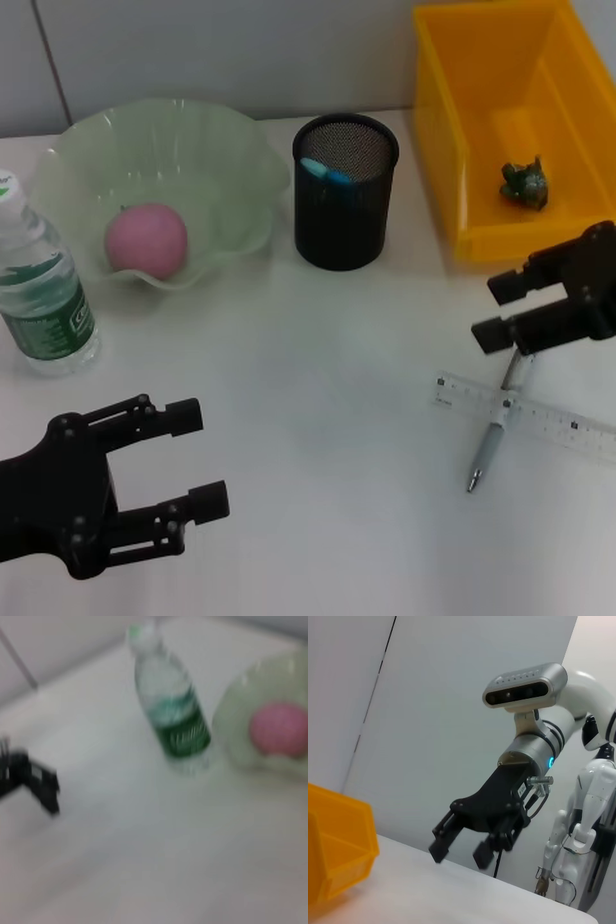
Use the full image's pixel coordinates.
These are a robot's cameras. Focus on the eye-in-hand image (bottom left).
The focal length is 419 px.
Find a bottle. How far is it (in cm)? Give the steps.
Position in the image: (172, 709)
Endpoints: (142, 708), (194, 689)
Size in the image = √((194 − 142)² + (708 − 689)²) = 55 px
Physical size ≈ 5.7 cm
Depth = focal length × physical size / size in the image = 419 × 5.7 / 55 = 43.4 cm
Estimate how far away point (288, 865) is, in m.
0.356
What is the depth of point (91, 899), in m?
0.396
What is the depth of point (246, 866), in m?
0.368
